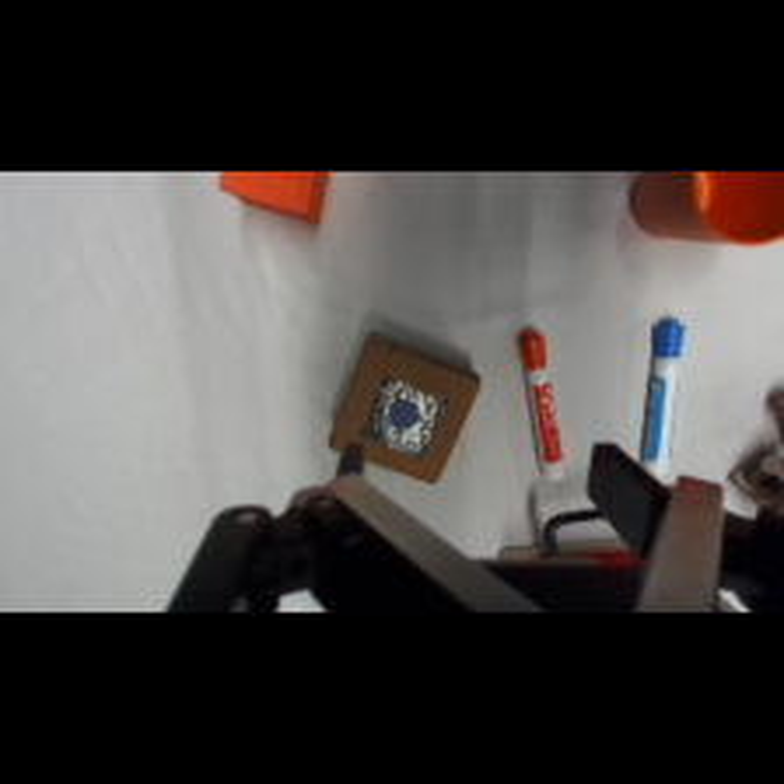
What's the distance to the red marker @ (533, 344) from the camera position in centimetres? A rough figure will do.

32 cm.

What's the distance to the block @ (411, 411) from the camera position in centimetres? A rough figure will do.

31 cm.

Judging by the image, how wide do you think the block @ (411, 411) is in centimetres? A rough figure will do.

Probably around 9 cm.

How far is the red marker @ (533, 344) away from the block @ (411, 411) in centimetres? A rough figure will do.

Around 11 cm.

